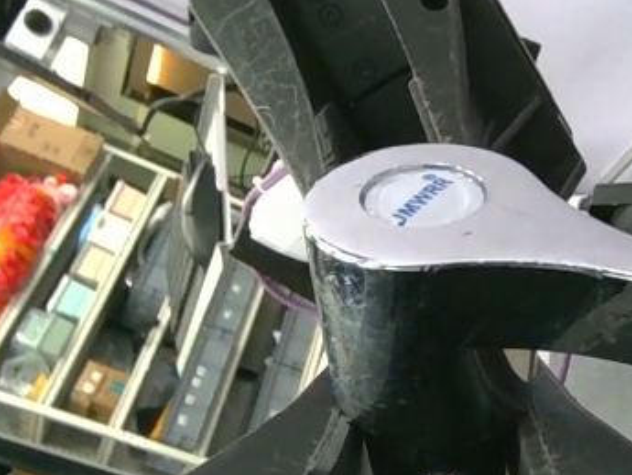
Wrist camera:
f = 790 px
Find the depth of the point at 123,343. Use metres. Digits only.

4.10

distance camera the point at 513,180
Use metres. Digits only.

0.09

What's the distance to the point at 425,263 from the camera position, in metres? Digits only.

0.08

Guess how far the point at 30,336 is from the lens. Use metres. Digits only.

3.89

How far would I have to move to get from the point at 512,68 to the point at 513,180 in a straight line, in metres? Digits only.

0.13

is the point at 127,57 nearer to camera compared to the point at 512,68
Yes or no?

No.

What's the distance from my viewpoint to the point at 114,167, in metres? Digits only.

4.47

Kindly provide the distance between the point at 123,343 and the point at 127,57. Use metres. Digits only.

1.47

